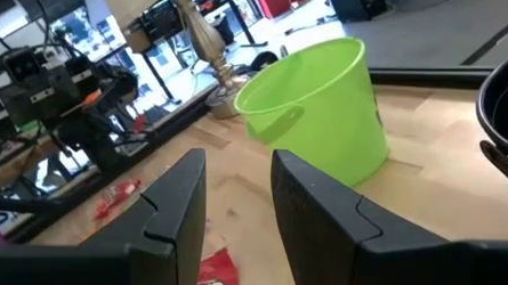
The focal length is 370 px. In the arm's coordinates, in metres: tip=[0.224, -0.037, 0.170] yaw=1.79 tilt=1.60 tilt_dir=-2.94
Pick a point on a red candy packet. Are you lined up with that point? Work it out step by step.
Red candy packet: at (218, 282)
Where the gripper would land if lowered straight down: below the image
Offset right in the image ≈ -0.103 m
Offset up in the image ≈ 0.171 m
Image right, in the arm's axes = (cos(yaw), sin(yaw)) = (cos(1.79), sin(1.79)) = (-0.217, 0.976)
Image up, in the arm's axes = (-sin(yaw), cos(yaw)) = (-0.976, -0.217)
Move = offset right * image right + offset up * image up = -0.103 * (-0.217, 0.976) + 0.171 * (-0.976, -0.217) = (-0.145, -0.138) m
Target = tip + move = (0.224, -0.037) + (-0.145, -0.138) = (0.079, -0.175) m
Length of the move = sqrt((-0.145)^2 + (-0.138)^2) = 0.200 m
Lined up (within 0.02 m)? 0.200 >= 0.02, so no
